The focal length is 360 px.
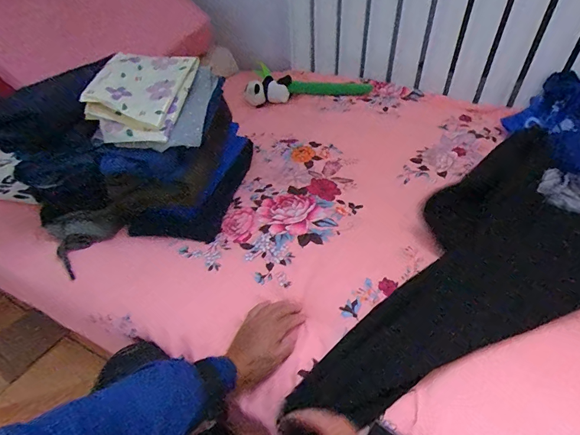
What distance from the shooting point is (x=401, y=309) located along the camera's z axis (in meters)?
0.530

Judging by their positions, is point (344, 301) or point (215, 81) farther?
point (215, 81)

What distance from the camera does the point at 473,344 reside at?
50.8 cm

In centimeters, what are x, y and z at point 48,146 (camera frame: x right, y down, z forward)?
(-45.4, -13.3, 66.9)

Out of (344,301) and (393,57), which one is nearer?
(344,301)

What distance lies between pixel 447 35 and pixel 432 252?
60.8 centimetres

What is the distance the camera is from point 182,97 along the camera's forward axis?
2.109 ft

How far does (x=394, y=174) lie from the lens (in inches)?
30.99

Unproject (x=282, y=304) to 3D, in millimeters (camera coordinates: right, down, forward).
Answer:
(-12, 140, 570)

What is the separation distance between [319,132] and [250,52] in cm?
33.3

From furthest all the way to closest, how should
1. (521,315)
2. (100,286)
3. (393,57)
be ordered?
(393,57) > (100,286) > (521,315)

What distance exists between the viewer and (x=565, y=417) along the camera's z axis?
0.428m

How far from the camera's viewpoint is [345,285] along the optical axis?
587 mm

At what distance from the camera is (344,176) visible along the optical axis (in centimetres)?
79.5

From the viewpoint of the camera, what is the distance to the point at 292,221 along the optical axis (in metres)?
0.689

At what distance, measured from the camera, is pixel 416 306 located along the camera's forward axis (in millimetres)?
532

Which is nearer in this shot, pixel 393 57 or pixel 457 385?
pixel 457 385

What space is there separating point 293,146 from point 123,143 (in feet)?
1.296

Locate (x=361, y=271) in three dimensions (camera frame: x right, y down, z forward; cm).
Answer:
(12.0, 9.1, 60.0)

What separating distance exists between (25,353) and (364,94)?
126.8cm

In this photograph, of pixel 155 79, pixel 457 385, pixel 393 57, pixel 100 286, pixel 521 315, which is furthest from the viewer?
pixel 393 57

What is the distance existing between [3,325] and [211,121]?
96.4 centimetres

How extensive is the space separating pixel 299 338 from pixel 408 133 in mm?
592
